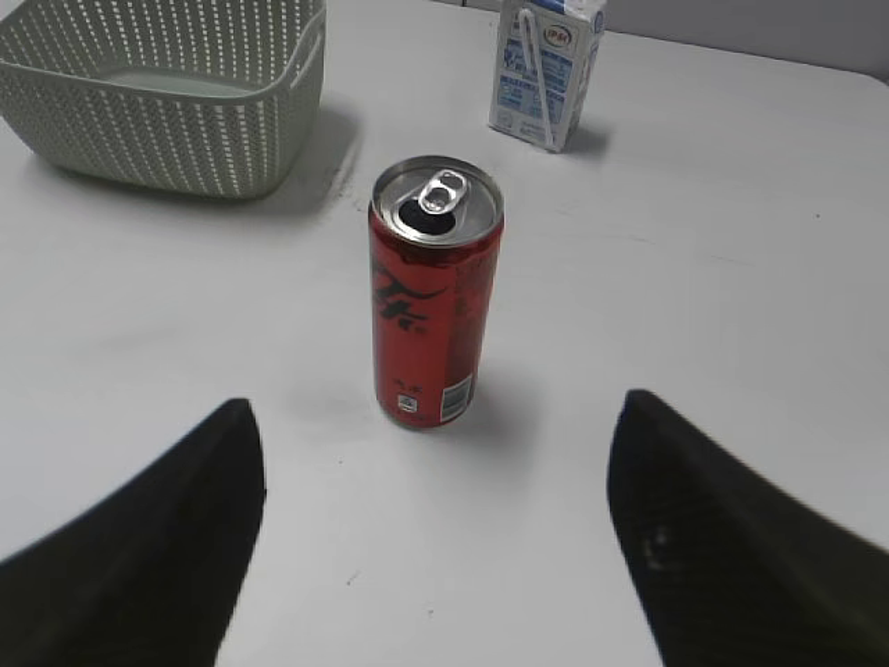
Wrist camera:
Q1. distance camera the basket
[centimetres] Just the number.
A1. 37.5

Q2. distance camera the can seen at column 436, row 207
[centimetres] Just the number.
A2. 26.2

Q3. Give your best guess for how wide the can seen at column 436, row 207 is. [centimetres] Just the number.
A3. 4.9

